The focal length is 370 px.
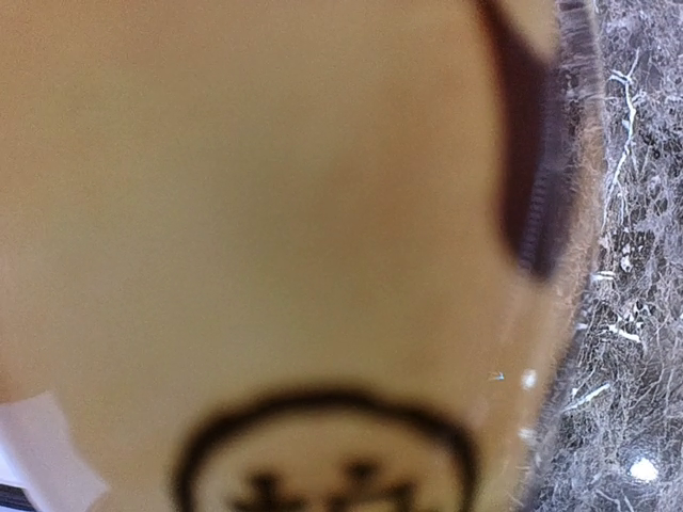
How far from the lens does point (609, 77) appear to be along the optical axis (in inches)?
12.24

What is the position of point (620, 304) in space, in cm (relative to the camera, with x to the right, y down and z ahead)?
(29.0, 4.7, 28.8)

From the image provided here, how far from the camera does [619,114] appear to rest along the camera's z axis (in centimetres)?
30.2

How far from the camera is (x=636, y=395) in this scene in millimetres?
251

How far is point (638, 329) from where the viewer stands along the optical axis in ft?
0.869

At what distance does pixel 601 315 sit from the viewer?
30.6 centimetres

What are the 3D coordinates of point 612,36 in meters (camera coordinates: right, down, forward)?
(0.346, -0.273, 0.302)

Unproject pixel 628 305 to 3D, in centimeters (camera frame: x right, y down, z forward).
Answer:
(29.4, 4.8, 28.0)

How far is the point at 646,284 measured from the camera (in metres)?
0.266

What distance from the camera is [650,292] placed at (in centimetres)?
26.1

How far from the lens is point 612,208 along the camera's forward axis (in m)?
0.310

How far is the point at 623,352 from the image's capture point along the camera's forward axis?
0.275 meters
